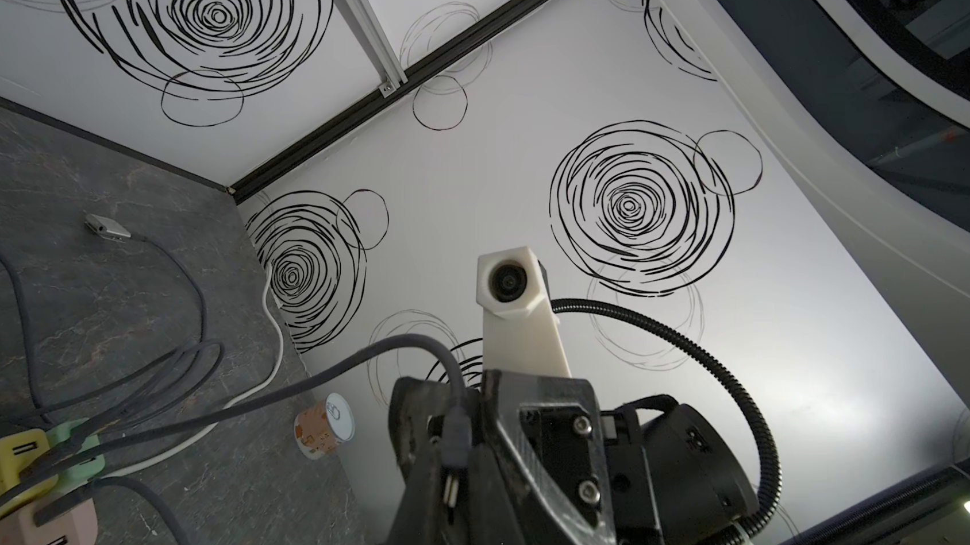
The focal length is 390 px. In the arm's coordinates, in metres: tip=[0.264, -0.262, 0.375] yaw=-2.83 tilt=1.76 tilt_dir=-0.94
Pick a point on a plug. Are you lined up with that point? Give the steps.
Plug: pixel (454, 452)
Spot straight below the gripper: below the picture
Gap right in the picture: about -0.003 m
Gap up in the picture: about -0.002 m
Picture right, in the arm's axes = (cos(yaw), sin(yaw)) = (cos(-2.83), sin(-2.83)) = (-0.952, -0.307)
Picture up, in the arm's axes = (-sin(yaw), cos(yaw)) = (0.307, -0.952)
Move = gap right * picture right + gap up * picture up = -0.003 * (-0.952, -0.307) + (-0.002) * (0.307, -0.952) = (0.002, 0.003) m
Goal = tip + move = (0.264, -0.262) + (0.002, 0.003) = (0.266, -0.259) m
Distance to move = sqrt(0.002^2 + 0.003^2) = 0.004 m
Lined up (within 0.02 m)? 0.004 < 0.02, so yes
